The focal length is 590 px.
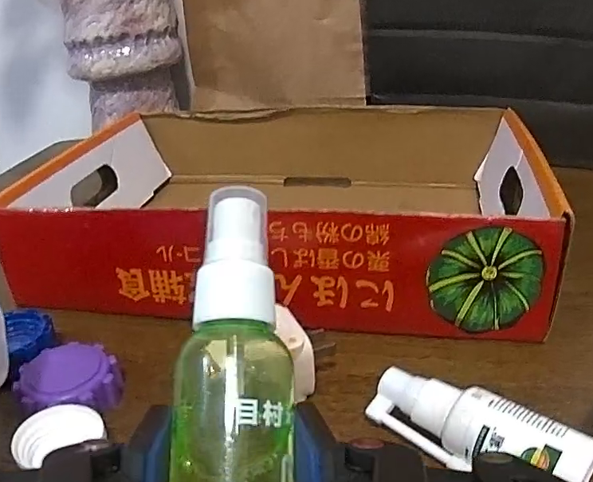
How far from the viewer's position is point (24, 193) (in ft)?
1.193

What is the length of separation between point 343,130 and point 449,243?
0.242m

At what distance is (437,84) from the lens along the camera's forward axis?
55.1cm

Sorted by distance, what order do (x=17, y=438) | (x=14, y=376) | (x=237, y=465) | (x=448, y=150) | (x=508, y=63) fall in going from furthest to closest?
(x=508, y=63)
(x=448, y=150)
(x=14, y=376)
(x=17, y=438)
(x=237, y=465)

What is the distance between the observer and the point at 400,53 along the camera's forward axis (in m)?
0.549

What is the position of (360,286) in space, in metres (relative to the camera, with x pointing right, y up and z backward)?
(0.033, -0.023, -0.300)

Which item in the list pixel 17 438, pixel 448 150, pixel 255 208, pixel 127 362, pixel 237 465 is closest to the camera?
pixel 237 465

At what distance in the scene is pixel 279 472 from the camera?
12.5 cm

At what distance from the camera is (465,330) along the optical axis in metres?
0.299

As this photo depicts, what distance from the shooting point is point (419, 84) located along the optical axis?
21.86 inches

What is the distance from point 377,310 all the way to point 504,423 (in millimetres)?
109

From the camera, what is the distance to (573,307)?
0.324 meters

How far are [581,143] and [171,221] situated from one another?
16.85 inches

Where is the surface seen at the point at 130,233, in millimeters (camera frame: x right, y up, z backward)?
(-89, 5, -311)

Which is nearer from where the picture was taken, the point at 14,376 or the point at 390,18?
the point at 14,376

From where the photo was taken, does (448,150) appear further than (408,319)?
Yes

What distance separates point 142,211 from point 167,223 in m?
0.015

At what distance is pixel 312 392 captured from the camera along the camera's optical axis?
0.267m

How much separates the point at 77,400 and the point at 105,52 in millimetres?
458

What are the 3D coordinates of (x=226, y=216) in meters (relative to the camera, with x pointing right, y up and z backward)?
(-0.019, 0.007, -0.158)

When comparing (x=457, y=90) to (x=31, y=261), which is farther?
(x=457, y=90)

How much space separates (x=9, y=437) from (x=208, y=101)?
498mm

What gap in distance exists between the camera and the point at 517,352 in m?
0.291
